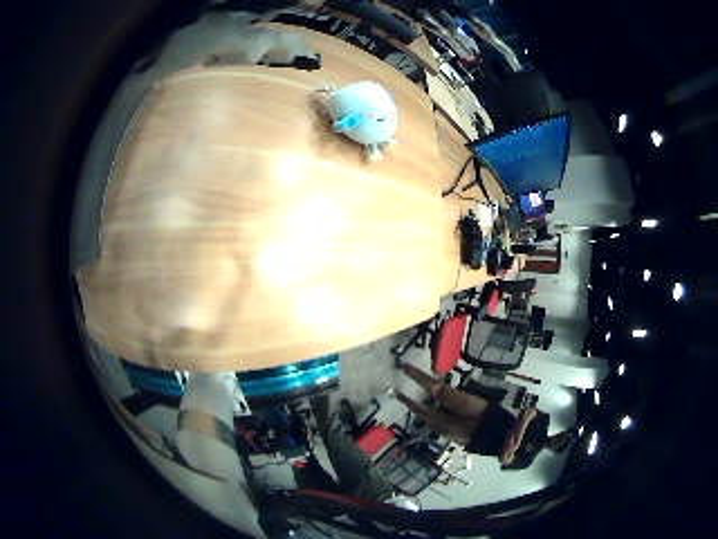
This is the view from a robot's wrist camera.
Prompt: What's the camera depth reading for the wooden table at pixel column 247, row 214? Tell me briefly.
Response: Estimated at 7.3 inches.

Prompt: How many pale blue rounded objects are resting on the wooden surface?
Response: There is one pale blue rounded object on the wooden surface.

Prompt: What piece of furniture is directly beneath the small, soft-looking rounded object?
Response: A wooden table

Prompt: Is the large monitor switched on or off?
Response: The large monitor appears to be switched on, as its screen is glowing blue.

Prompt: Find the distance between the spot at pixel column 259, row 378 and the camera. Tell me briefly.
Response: Roughly 8.5 inches from the viewpoint.

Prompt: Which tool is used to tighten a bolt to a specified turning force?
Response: A torque wrench

